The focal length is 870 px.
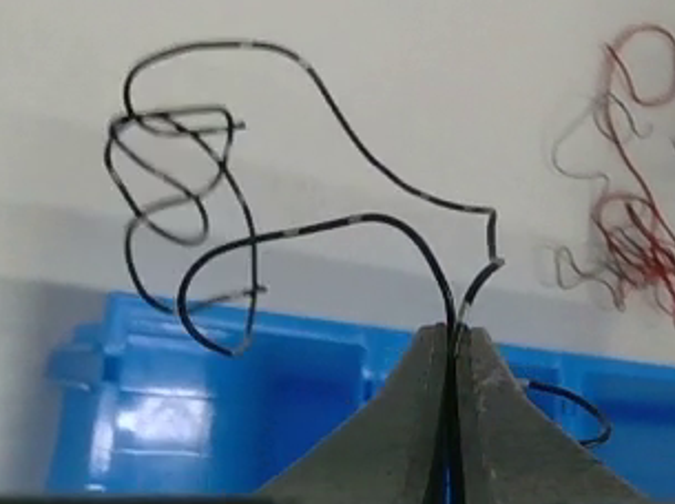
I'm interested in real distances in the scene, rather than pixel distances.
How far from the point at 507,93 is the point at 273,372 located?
0.306m

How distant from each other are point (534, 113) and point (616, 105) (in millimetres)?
106

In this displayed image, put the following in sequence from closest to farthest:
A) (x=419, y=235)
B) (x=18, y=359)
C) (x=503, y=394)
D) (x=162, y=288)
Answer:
(x=503, y=394)
(x=18, y=359)
(x=162, y=288)
(x=419, y=235)

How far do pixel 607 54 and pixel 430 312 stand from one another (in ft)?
1.033

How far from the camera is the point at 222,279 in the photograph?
57.1cm

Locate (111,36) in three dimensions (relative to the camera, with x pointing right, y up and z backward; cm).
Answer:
(-13.5, 13.1, -55.0)

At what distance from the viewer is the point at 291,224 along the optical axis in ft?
1.962

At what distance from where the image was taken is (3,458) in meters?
0.500

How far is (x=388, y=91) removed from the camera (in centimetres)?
64.7

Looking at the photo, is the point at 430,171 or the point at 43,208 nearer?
the point at 43,208

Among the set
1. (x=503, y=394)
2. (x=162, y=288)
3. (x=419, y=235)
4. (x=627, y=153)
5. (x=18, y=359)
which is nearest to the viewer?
(x=503, y=394)

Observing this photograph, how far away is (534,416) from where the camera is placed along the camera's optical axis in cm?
9.8

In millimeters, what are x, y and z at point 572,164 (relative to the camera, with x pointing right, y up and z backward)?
(204, 76, -737)

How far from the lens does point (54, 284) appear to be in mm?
521

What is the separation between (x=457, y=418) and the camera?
103mm

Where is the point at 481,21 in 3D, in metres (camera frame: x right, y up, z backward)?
(0.118, 0.189, -0.699)

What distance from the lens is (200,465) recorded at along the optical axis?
1.800 feet

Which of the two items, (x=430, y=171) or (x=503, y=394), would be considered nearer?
(x=503, y=394)

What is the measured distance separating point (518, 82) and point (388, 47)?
12.9 cm

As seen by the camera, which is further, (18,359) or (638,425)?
(638,425)

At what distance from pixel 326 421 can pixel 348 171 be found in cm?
19.3

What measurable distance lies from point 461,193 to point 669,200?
255 millimetres

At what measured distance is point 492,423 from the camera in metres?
0.096
